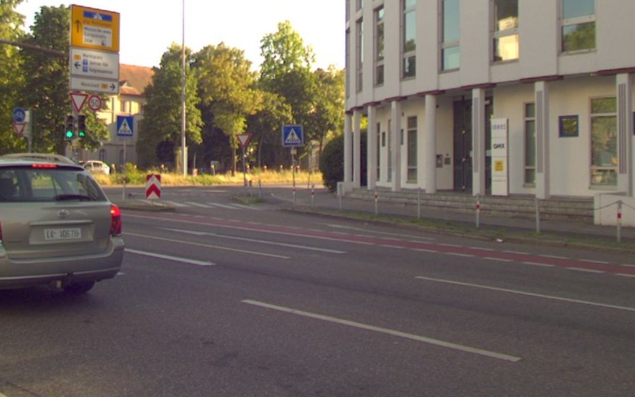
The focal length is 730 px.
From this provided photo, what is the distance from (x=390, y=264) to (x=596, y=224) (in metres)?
10.7

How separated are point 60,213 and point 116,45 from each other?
68.9ft

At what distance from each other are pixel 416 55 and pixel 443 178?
16.3 feet

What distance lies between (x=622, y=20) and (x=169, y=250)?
1511 centimetres

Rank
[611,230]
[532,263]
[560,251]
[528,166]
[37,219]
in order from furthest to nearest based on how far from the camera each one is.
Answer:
[528,166] → [611,230] → [560,251] → [532,263] → [37,219]

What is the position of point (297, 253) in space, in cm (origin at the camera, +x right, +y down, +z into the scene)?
(-37, 89, 1253)

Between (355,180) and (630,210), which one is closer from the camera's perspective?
(630,210)

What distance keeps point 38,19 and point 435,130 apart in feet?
164

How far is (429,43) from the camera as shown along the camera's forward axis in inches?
1046

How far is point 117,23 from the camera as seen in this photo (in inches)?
1026

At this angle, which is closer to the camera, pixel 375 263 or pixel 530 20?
pixel 375 263

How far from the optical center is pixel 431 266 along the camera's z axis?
37.1 ft

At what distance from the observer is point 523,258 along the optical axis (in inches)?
526

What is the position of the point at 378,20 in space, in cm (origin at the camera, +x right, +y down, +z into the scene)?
(254, -735, 3111)

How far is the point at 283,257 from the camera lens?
11658 millimetres

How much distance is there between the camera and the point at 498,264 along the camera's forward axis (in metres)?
12.2

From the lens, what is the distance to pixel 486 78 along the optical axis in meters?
24.3

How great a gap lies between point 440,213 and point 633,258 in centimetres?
1007

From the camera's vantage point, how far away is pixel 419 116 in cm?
2995

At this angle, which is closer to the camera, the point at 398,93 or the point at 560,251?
the point at 560,251

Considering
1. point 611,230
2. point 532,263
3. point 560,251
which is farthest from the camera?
point 611,230

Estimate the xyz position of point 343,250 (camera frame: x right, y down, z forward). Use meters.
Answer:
(0.42, 0.88, 12.98)

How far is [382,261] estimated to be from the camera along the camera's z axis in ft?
38.5
